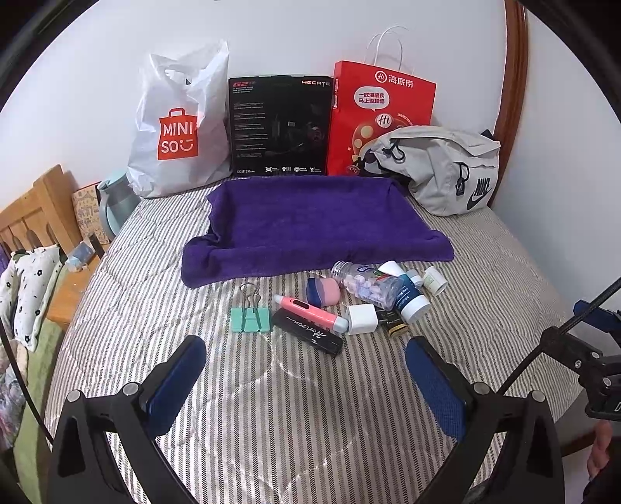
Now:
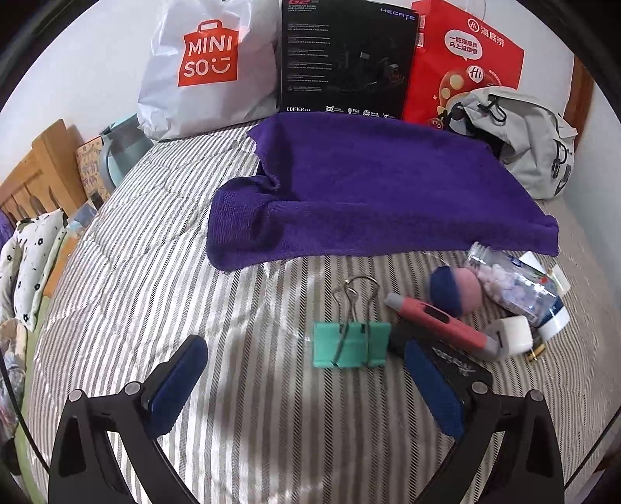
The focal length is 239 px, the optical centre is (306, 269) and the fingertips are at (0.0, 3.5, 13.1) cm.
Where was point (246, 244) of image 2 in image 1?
[202, 274]
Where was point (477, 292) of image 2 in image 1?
[335, 291]
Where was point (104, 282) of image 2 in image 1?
[119, 297]
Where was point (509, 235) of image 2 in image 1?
[393, 251]
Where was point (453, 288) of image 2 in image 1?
[315, 290]
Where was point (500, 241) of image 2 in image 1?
[386, 256]
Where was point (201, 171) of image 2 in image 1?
[177, 226]
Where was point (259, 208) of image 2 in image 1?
[207, 254]
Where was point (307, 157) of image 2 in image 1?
[245, 215]
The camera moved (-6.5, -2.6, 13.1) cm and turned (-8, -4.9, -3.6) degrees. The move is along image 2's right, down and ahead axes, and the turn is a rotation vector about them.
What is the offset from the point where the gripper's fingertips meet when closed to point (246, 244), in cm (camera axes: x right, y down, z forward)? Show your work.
In image 1: (202, 274)
Lens distortion: too large to triangulate
Depth: about 15.1 cm
Right of the camera = (x - centre x) * depth / focal length = (246 - 306) * 15.1 / 239 = -3.8 cm
Down from the camera = (y - centre y) * depth / focal length = (244 - 269) * 15.1 / 239 = -1.6 cm
From the fingertips = (right, down, depth) - fingertips = (-3.8, -1.6, 15.1) - (0.0, 3.5, 13.1) = (-3.8, -5.1, 2.0) cm
Between the fingers? no
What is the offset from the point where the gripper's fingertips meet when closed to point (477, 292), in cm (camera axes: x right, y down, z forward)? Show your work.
In image 1: (335, 291)
Lens distortion: too large to triangulate
Depth: about 13.6 cm
Right of the camera: about 12.0 cm
Down from the camera: about 1.6 cm
From the fingertips = (right, down, depth) - fingertips = (12.0, 1.6, 13.6) - (0.0, 3.5, 13.1) = (12.0, -1.9, 0.5) cm
Between the fingers? no
